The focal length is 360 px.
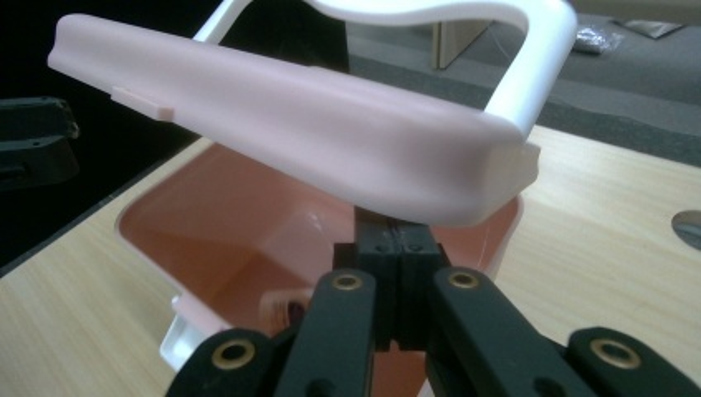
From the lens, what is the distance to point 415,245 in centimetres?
7.7

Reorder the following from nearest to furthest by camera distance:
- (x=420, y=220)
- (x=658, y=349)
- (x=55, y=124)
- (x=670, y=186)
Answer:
1. (x=420, y=220)
2. (x=55, y=124)
3. (x=658, y=349)
4. (x=670, y=186)

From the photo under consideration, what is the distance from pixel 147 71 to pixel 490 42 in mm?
2052

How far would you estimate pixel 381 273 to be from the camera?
0.07 meters

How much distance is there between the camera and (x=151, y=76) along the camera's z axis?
13.9cm

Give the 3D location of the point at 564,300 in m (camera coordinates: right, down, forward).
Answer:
(0.172, 0.081, 0.286)

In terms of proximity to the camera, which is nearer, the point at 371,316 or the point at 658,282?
the point at 371,316

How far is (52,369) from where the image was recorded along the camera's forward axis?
30.2 cm

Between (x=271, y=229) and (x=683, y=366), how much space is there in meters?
0.34

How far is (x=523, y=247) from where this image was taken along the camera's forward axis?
322 millimetres

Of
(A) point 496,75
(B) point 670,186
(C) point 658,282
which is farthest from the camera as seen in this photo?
(A) point 496,75

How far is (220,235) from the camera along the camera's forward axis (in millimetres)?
313

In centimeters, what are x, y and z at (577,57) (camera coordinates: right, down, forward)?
(106.4, -66.1, 166.5)

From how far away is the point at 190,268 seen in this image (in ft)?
0.97

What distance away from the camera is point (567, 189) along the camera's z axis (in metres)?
0.36

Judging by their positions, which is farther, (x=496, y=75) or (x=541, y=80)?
(x=496, y=75)

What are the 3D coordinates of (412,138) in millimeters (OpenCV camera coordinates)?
(14, -13, 78)

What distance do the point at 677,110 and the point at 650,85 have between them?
179 mm

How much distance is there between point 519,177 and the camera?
0.10 meters

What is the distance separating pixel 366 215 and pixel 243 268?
281 mm

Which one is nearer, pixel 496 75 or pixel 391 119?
pixel 391 119

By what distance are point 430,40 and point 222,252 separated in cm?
195.4

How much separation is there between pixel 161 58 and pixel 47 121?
0.417 feet
